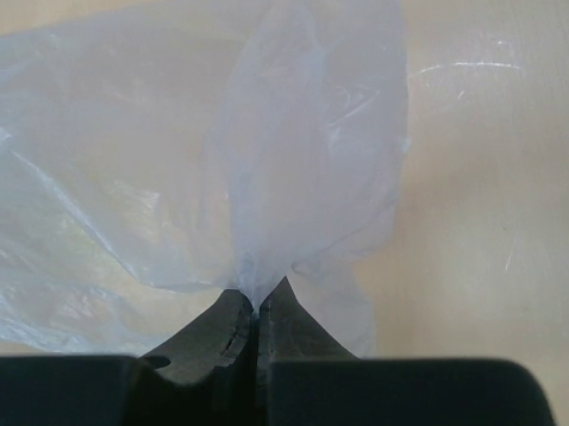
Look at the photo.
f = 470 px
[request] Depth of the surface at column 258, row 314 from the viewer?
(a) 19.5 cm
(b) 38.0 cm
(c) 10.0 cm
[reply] c
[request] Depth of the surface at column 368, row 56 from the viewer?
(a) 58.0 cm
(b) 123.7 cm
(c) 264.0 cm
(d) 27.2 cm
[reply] d
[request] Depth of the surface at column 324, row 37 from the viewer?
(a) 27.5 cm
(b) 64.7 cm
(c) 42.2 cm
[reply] a
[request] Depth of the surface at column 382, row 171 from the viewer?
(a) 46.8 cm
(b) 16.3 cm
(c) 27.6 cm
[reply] c
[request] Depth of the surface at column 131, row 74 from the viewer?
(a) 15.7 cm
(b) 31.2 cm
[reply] b
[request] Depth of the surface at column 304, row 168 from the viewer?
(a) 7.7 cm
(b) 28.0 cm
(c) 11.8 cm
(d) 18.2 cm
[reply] b
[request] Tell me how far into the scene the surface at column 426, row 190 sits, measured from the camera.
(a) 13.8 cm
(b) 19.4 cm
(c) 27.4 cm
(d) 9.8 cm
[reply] c
